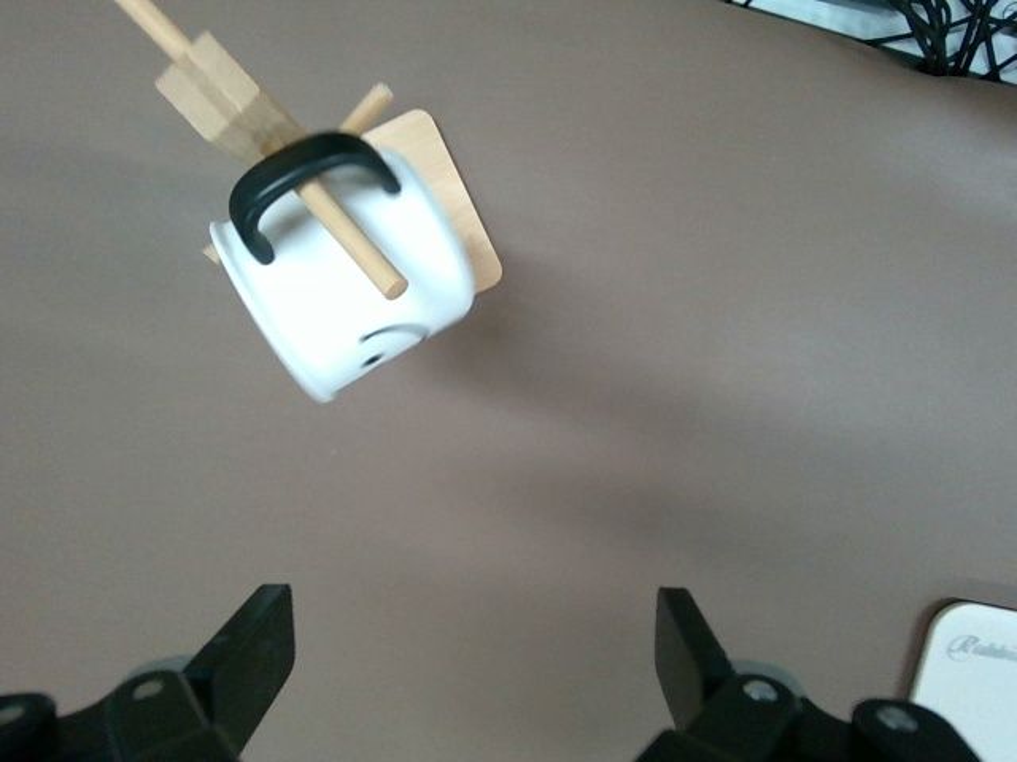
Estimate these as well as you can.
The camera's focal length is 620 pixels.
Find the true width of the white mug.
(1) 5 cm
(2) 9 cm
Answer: (2) 9 cm
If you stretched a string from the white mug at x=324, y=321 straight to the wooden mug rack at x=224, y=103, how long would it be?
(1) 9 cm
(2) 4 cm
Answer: (1) 9 cm
